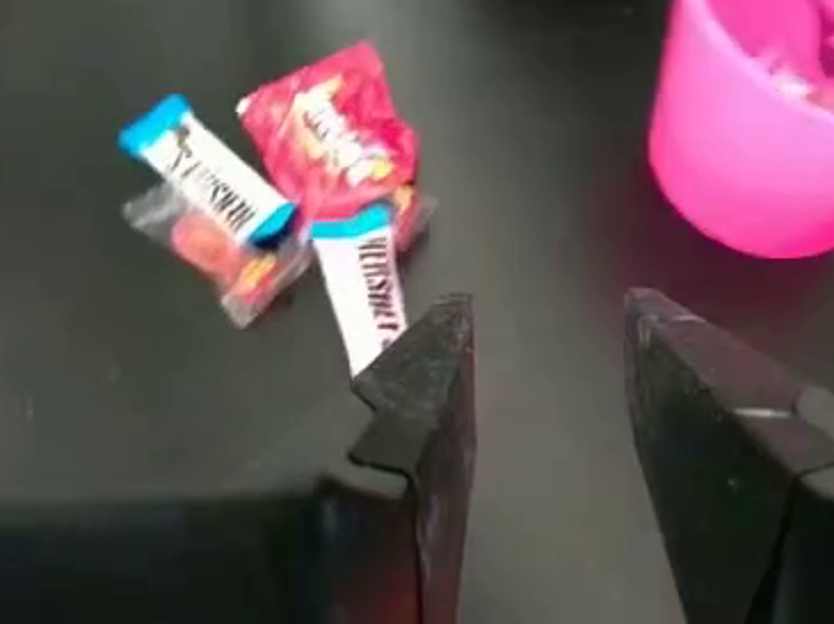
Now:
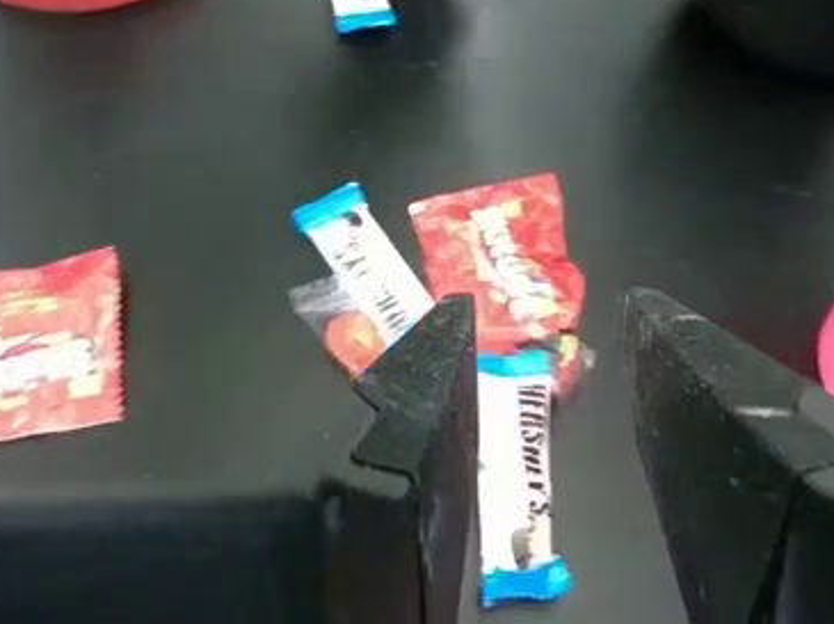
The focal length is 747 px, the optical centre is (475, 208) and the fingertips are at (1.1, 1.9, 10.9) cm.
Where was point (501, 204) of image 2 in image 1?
[324, 81]
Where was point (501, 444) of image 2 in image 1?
[348, 295]
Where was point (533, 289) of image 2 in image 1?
[366, 153]
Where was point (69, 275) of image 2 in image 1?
out of view
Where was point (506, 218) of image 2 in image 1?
[330, 93]
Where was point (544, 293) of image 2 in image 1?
[378, 155]
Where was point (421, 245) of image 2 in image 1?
[253, 139]
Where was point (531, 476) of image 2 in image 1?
[382, 318]
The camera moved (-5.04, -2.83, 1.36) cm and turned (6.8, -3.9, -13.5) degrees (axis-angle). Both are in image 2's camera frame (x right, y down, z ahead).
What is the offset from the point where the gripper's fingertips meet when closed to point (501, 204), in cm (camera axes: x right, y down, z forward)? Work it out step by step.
In image 1: (324, 81)
Lens distortion: small
With the camera's turn undone = (324, 81) rotated by (-6.8, 3.9, 13.5) degrees = (400, 146)
Disparity in x = 400 - 501 = -101 px
Pixels from centre = 400 - 475 = -75 px
Depth = (focal length * move right - pixels from centre * move ahead) / disparity = (747 * (-5.04) - (-75) * 1.36) / (-101) = (-3764.88 - (-102)) / (-101) = -3662.88 / (-101) = 36.3 cm
Right of the camera = (x - centre x) * depth / focal length = (501 - 475) * 36.3 / 747 = 1.3 cm
Down from the camera = (y - centre y) * depth / focal length = (204 - 208) * 36.3 / 747 = -0.2 cm
Offset = (right, down, depth) - fingertips = (1.3, -0.2, 36.3) - (1.1, 1.9, 10.9) = (0.2, -2.1, 25.4) cm
Would the fingertips close on that exact spot? no
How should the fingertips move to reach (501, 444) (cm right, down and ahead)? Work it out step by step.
In image 1: (348, 295)
Lens distortion: small
With the camera's turn undone = (348, 295) rotated by (-6.8, 3.9, 13.5) degrees = (370, 358)
Disparity in x = 370 - 501 = -131 px
Pixels from centre = 370 - 475 = -105 px
Depth = (focal length * move right - pixels from centre * move ahead) / disparity = (747 * (-5.04) - (-105) * 1.36) / (-131) = (-3764.88 - (-142.8)) / (-131) = -3622.08 / (-131) = 27.6 cm
Right of the camera = (x - centre x) * depth / focal length = (501 - 475) * 27.6 / 747 = 1.0 cm
Down from the camera = (y - centre y) * depth / focal length = (444 - 208) * 27.6 / 747 = 8.7 cm
Offset = (right, down, depth) - fingertips = (1.0, 8.7, 27.6) - (1.1, 1.9, 10.9) = (-0.1, 6.8, 16.7) cm
Would the fingertips close on that exact spot? no
